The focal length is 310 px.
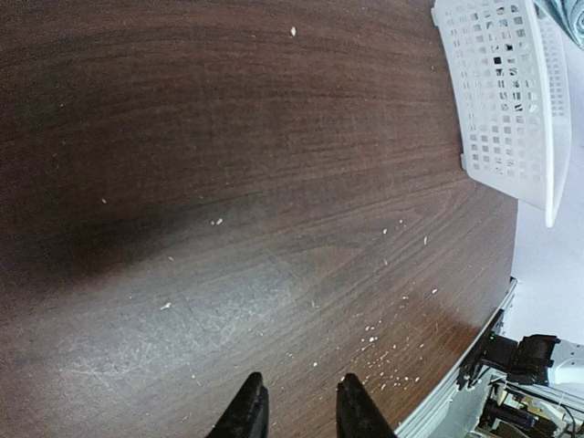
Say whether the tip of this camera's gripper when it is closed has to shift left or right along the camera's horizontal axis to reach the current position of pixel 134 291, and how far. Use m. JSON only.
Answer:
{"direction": "left", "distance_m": 0.075}

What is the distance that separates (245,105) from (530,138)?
235 millimetres

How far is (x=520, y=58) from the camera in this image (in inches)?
7.05

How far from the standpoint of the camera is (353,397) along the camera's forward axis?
74 millimetres

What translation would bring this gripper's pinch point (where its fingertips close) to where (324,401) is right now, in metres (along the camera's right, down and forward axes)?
(0.019, 0.085, 0.124)

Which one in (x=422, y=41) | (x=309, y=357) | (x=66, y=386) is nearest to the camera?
(x=66, y=386)

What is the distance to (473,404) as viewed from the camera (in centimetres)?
59.1

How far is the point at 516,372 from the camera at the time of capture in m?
0.392

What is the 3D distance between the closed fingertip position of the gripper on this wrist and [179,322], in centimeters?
7.5

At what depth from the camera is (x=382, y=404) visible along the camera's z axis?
280 mm

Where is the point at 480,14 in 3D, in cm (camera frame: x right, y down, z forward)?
(15.7, -18.6, 19.0)

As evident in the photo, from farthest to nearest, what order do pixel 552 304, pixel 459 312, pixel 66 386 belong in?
pixel 552 304, pixel 459 312, pixel 66 386

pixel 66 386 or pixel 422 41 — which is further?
pixel 422 41

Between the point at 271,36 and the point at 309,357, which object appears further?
the point at 309,357

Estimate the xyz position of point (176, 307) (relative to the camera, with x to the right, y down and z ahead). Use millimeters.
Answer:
(-59, 37, 136)

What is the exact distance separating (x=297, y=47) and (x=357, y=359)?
9.01 inches

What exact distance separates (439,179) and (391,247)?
0.092 metres

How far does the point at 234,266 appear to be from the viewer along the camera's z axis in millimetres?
152

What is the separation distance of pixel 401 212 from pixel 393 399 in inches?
8.35

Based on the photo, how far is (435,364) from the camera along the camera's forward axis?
1.145ft

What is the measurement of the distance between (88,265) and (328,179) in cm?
13.6

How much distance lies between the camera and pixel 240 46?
0.133 metres

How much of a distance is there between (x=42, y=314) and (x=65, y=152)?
6.9 centimetres

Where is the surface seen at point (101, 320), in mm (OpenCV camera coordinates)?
(-88, 41, 113)

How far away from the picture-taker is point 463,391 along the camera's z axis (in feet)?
1.556

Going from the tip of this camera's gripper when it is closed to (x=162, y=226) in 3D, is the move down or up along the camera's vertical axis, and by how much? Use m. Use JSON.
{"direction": "up", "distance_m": 0.054}

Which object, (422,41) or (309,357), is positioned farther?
(422,41)
